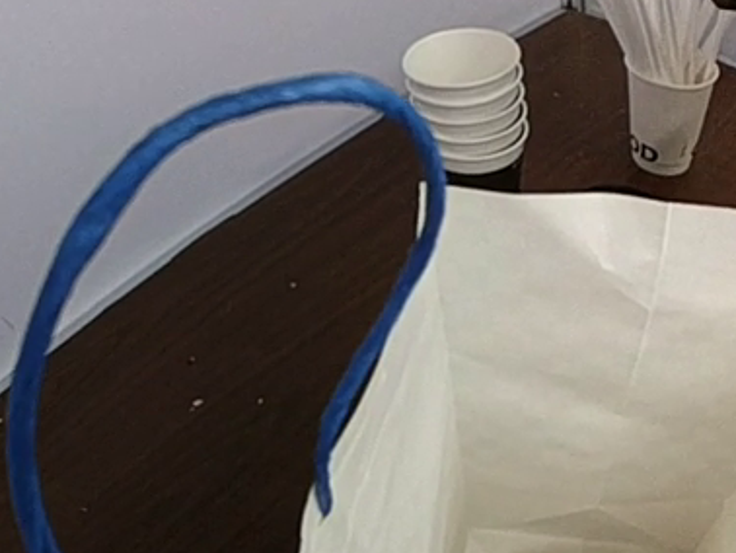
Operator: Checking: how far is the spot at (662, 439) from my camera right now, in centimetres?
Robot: 26.9 cm
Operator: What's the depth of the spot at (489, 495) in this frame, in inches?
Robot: 13.8 in
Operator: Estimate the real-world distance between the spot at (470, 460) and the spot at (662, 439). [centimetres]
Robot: 10.2 cm
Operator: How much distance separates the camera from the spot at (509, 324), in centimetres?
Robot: 24.1 cm
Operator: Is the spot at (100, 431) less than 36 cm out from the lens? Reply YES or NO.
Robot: NO
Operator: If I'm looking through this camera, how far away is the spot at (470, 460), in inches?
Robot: 12.8 in
